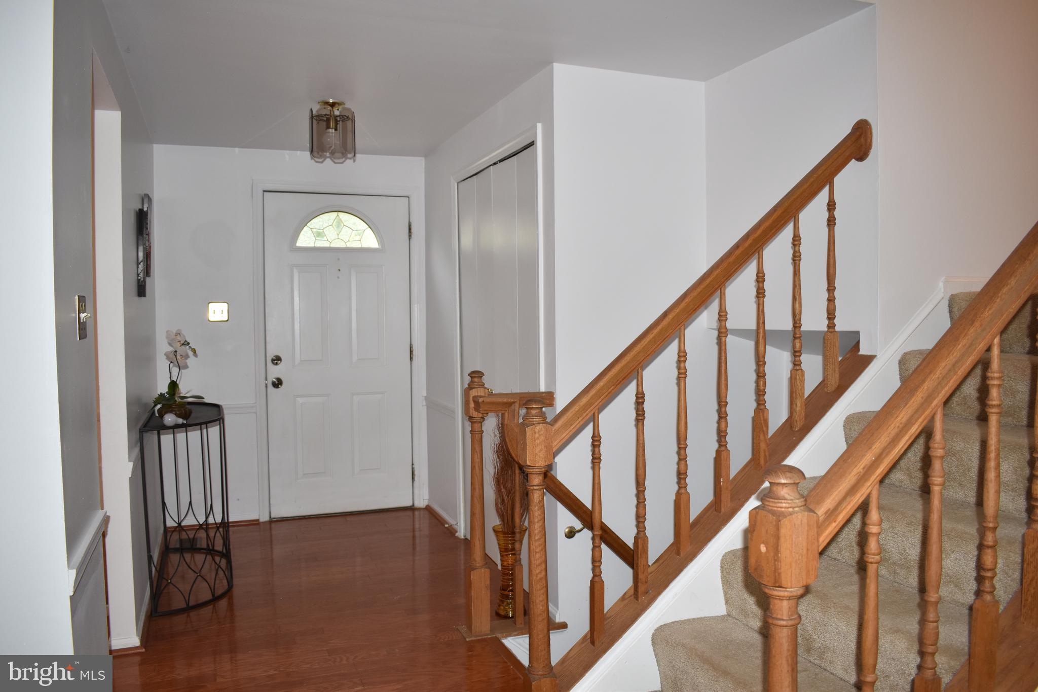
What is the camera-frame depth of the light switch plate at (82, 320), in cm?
200.5
